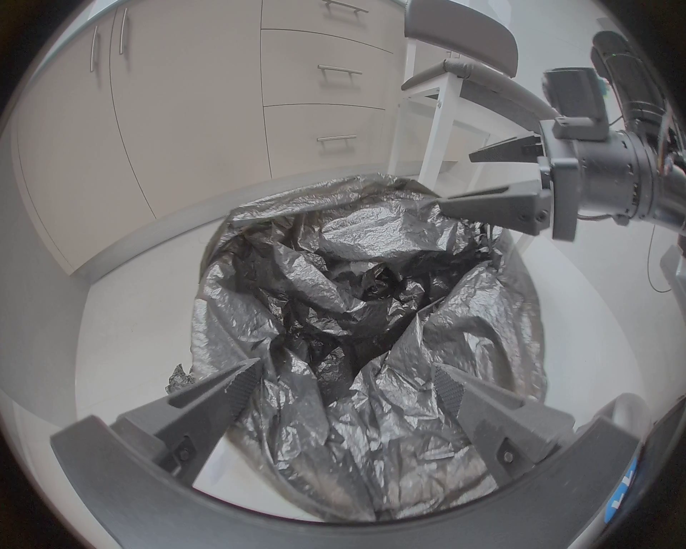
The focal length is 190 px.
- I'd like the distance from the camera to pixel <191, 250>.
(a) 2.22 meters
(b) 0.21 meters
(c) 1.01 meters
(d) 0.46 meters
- d
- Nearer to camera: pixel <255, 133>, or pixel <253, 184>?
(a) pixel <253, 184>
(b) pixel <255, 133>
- b
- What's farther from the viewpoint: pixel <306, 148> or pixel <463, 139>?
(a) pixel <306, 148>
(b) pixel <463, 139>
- b
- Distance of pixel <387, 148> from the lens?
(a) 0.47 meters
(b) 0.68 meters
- b
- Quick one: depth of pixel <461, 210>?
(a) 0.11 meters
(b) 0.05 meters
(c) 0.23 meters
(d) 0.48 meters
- a
